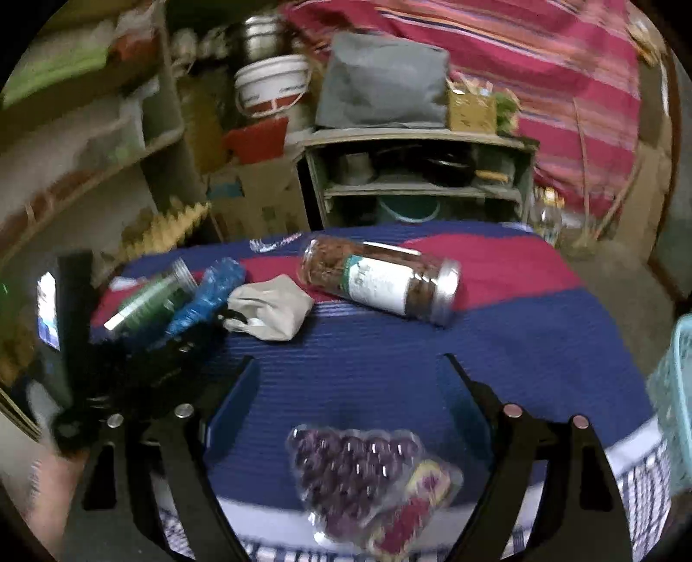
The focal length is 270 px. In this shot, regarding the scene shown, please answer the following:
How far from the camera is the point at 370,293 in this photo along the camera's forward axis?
226 millimetres

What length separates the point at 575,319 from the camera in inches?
7.34

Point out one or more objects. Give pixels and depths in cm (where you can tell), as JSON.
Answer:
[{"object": "light blue basket", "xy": [674, 397]}, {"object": "bag", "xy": [207, 294], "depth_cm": 24.6}]

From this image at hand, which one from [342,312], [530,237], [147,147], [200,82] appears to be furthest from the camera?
[200,82]

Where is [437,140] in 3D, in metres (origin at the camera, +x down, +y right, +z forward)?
(-0.489, 0.308, 0.776)

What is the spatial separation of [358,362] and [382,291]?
62 millimetres

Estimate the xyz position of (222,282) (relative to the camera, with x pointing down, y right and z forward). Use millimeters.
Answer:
(-3, -135, 267)

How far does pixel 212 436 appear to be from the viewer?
2.60 inches

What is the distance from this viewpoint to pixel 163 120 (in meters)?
0.572

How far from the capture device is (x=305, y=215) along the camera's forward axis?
77.0 centimetres

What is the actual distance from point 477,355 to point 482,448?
0.140 meters

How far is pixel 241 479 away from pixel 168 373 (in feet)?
0.298

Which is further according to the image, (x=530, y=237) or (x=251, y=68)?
(x=251, y=68)

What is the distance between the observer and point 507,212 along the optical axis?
855 mm

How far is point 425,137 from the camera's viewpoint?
677 mm

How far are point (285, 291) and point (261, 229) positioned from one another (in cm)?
65.4

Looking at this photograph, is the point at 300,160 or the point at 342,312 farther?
the point at 300,160

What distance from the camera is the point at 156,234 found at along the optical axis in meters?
0.660
